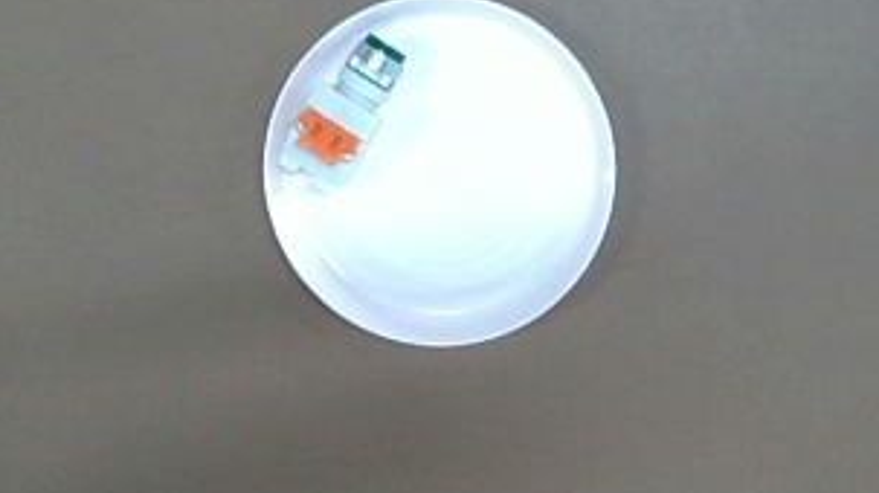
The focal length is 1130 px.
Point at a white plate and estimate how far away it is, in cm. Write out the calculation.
Position in the image: (474, 207)
Opposite edges: (265, 171), (613, 171)
Apparent span = 613 - 265 = 348 px
Physical span ≈ 18.3 cm
Depth = focal length · physical span / apparent span = 1130 · 18.3 / 348 = 59.4 cm
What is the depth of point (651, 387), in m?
0.62
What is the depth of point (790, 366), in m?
0.61
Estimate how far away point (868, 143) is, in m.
0.60
